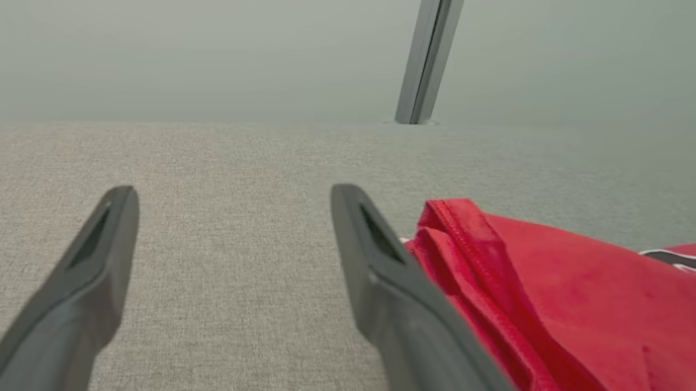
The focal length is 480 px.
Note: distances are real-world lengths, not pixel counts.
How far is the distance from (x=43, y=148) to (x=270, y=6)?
0.43m

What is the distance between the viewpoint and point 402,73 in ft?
2.67

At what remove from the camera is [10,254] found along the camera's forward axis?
0.26 meters

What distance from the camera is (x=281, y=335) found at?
0.831 ft

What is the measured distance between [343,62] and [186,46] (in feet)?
0.82

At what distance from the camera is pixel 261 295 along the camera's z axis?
27.2 centimetres

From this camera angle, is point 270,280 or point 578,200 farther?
point 578,200

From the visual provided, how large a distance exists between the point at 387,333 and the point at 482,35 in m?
0.81

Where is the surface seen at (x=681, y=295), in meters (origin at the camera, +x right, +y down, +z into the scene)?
(0.154, 0.046, 0.259)

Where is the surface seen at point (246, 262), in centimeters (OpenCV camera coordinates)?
(-6.1, 4.1, 29.2)

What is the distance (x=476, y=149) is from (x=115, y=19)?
0.53 metres

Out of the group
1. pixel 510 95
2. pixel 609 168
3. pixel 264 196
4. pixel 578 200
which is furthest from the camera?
pixel 510 95

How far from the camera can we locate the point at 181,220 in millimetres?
315

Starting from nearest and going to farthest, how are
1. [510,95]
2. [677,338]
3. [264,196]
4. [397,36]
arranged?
[677,338]
[264,196]
[397,36]
[510,95]

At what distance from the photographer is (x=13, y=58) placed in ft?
2.07

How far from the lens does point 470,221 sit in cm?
24.8

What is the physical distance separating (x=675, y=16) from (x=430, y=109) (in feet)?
1.37

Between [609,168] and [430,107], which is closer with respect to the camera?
[609,168]

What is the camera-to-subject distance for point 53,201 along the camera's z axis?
12.28 inches

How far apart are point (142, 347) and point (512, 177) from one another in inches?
12.92

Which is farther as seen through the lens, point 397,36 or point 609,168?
point 397,36

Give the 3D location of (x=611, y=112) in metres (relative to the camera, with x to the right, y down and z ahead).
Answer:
(0.464, -0.152, 0.954)

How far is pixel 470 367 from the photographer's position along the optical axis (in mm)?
71
